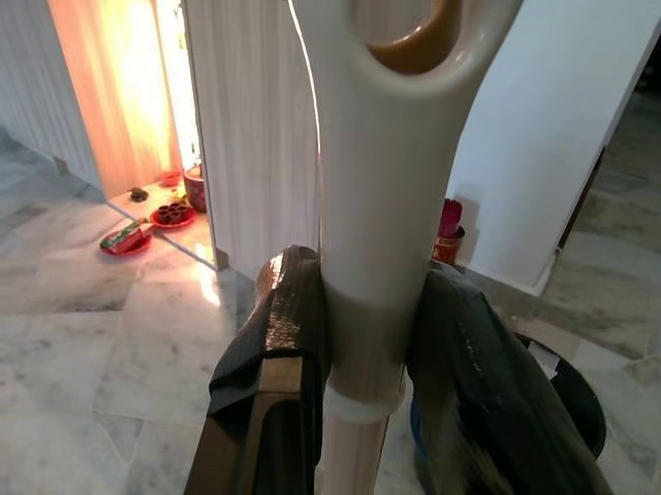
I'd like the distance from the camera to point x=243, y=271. Somewhere near 134.7 cm.
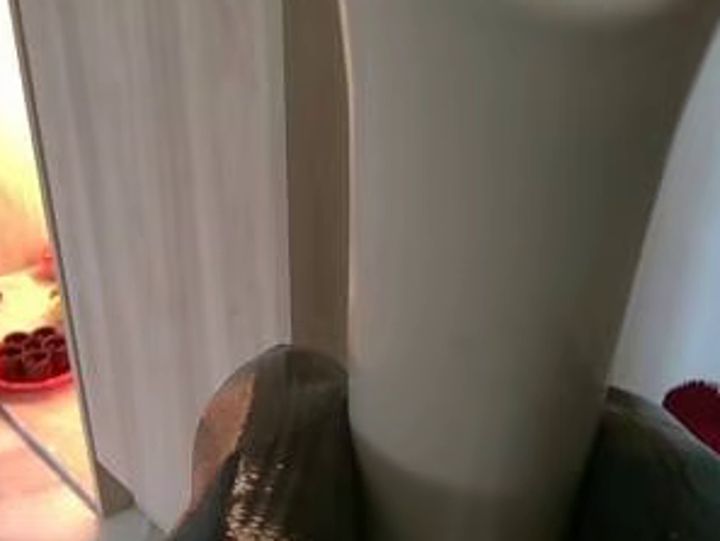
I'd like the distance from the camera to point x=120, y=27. Somewhere near 80.6 cm.
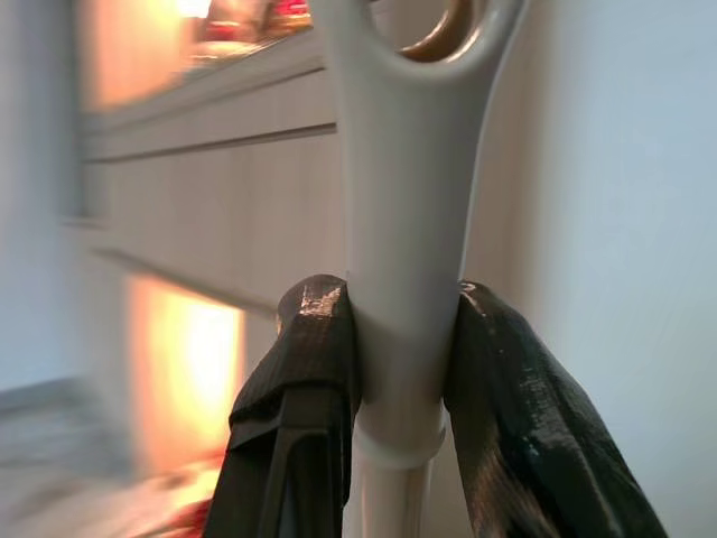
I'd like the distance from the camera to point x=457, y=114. Somewhere near 6.3 cm.
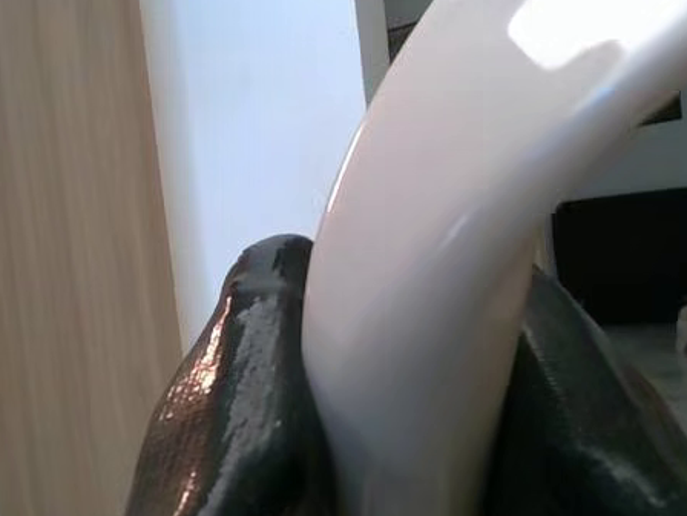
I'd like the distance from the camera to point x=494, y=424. Somewhere near 6.4 cm.
